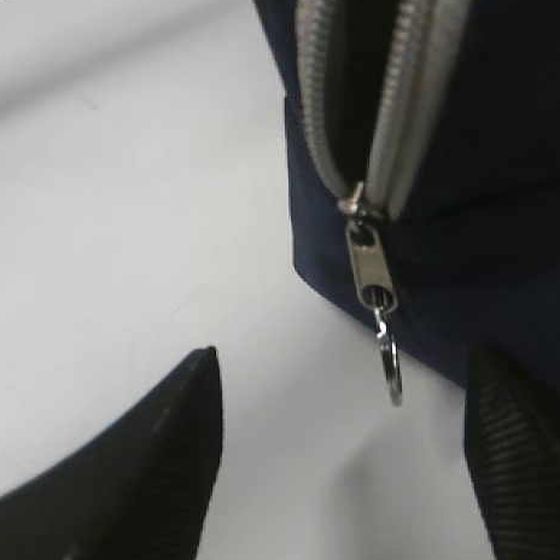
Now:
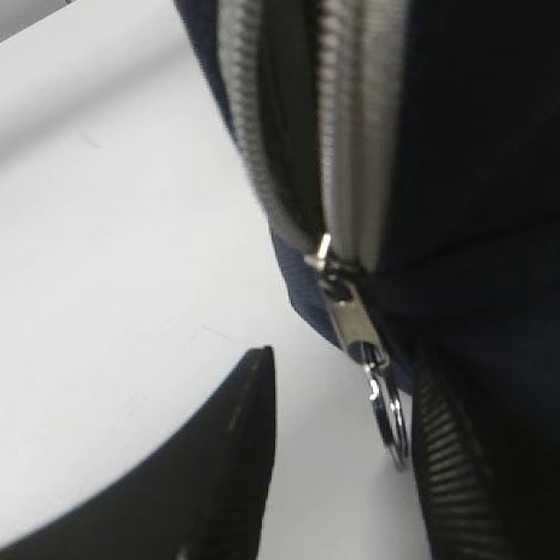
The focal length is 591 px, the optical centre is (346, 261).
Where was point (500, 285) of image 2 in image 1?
[501, 240]
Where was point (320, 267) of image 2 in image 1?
[352, 210]
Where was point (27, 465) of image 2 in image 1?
[28, 402]
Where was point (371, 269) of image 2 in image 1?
[395, 217]
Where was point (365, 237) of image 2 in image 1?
[398, 184]
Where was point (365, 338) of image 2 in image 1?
[379, 282]
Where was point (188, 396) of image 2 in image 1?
[188, 347]
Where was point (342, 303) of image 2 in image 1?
[364, 247]
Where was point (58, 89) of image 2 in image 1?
[57, 52]
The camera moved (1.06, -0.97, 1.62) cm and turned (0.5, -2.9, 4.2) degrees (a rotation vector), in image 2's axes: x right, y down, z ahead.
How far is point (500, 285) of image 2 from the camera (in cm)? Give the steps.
Same point in image 1: (501, 240)
Lens distortion: small
Without the rotation = (501, 240) rotated by (-0.5, 2.9, -4.2) degrees = (532, 232)
Disparity in y = 232 − 285 = -53 px
Pixels from centre = 232 − 261 = -29 px
Depth = (focal length × move down − pixels from centre × move ahead) / disparity = (591 × (-0.97) − (-29) × 1.62) / (-53) = (-573.27 − (-46.98)) / (-53) = -526.29 / (-53) = 9.9 cm
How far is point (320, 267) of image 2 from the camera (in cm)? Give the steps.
Same point in image 1: (352, 210)
Lens distortion: small
Without the rotation = (352, 210) rotated by (-0.5, 2.9, -4.2) degrees = (378, 214)
Disparity in x = 378 − 320 = 58 px
Pixels from centre = 378 − 346 = 32 px
Depth = (focal length × move right − pixels from centre × move ahead) / disparity = (591 × 1.06 − 32 × 1.62) / 58 = (626.46 − 51.84) / 58 = 574.62 / 58 = 9.9 cm
